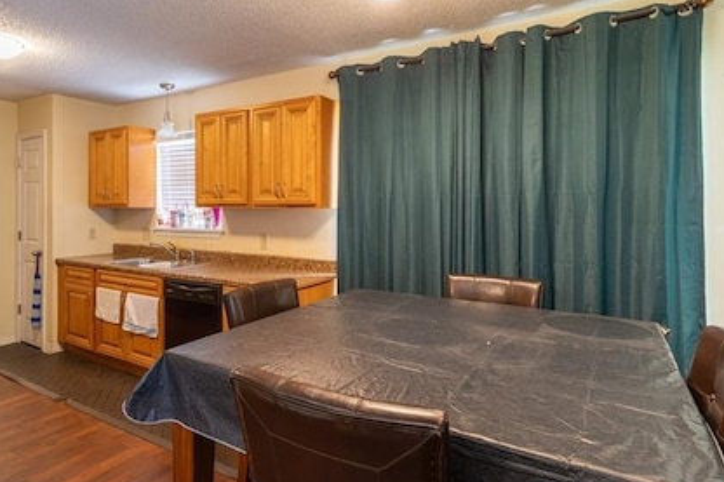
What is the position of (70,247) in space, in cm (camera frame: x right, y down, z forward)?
(-290, 7, 413)

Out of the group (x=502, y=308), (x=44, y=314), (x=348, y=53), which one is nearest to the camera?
(x=502, y=308)

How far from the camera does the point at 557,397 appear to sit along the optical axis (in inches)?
48.4

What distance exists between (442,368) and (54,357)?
4.06 m

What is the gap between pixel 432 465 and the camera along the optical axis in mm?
897

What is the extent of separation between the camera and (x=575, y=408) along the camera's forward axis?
117 cm

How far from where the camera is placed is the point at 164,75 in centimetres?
343

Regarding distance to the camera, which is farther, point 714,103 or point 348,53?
point 348,53

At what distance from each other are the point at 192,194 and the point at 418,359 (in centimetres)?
329

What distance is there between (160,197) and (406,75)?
2.75 meters

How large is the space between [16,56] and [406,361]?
3.33 m

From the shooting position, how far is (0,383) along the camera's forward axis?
3.28 meters

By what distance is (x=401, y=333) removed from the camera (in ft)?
5.75

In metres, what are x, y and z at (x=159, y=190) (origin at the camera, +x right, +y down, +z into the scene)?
(-2.06, -0.52, 4.28)

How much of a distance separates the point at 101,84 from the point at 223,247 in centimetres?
181

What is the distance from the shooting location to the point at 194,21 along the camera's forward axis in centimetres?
241

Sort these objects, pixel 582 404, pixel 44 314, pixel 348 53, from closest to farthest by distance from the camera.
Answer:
pixel 582 404 < pixel 348 53 < pixel 44 314

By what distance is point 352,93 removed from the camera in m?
3.13

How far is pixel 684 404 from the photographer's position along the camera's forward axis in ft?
3.98

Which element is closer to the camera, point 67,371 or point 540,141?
point 540,141

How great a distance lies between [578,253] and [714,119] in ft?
2.87

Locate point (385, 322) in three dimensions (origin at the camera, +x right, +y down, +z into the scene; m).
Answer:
(0.08, 0.32, 1.90)

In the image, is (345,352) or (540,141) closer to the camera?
(345,352)
